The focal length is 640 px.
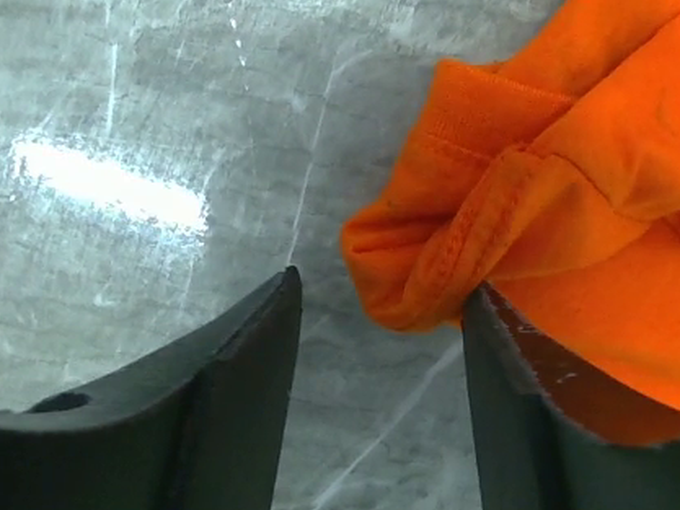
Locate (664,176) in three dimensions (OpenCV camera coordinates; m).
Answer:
(0.073, -0.017, 0.135)

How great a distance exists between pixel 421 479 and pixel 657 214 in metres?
0.10

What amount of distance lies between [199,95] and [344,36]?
1.42 inches

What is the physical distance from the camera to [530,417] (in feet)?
0.23

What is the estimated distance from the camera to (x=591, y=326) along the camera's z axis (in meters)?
0.16

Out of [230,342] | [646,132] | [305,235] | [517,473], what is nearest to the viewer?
[517,473]

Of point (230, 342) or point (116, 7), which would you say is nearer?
point (230, 342)

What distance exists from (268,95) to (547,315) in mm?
86

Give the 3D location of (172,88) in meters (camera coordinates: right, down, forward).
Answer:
(-0.038, -0.038, 0.148)

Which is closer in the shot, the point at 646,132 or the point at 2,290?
the point at 646,132

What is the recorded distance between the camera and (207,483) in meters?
0.09

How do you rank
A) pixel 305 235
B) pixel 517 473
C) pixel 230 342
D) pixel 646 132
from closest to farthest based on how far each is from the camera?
pixel 517 473
pixel 230 342
pixel 646 132
pixel 305 235

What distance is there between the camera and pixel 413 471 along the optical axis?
0.18m

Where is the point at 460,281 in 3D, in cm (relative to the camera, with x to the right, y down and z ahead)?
(2.7, 0.6, 14.0)

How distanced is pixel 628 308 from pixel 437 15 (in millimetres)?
86

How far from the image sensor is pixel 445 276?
0.14m

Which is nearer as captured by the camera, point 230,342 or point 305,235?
point 230,342

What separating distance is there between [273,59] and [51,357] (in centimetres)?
9.1

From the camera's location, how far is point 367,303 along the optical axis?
154mm

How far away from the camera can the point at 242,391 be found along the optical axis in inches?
3.96

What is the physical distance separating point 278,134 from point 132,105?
0.109ft

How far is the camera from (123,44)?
0.473 ft

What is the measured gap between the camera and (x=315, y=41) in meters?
0.14
